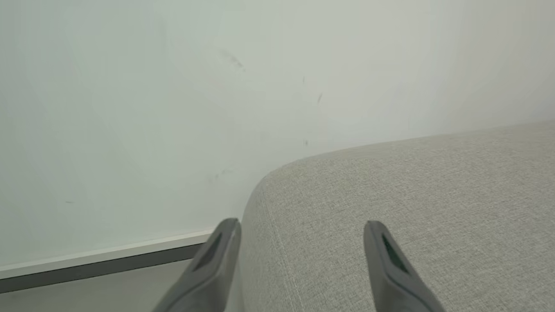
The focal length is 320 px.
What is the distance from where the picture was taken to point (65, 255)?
68.0 centimetres

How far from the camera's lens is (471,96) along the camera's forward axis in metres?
0.71

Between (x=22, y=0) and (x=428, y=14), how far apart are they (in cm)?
66.7

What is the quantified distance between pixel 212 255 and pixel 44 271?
797 mm

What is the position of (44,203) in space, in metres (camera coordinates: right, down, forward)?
(-0.451, 0.094, 0.631)

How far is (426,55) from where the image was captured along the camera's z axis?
654mm

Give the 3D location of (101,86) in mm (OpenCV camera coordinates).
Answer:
(-294, -114, 574)

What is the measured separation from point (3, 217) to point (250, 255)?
0.58 meters

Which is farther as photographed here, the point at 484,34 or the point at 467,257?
the point at 484,34

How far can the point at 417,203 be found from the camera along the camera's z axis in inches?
10.90

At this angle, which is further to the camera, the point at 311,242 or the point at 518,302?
the point at 311,242

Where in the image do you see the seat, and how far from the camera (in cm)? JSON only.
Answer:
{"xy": [505, 209], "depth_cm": 24.5}

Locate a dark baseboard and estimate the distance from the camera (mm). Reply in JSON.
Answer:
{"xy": [58, 274], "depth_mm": 688}

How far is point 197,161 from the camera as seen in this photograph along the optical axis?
2.153 ft

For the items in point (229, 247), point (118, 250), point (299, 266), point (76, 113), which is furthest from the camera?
point (118, 250)

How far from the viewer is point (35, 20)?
1.715 feet

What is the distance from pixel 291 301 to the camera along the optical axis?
0.776ft

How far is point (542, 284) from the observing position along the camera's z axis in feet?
0.58

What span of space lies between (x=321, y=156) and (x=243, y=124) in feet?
0.85
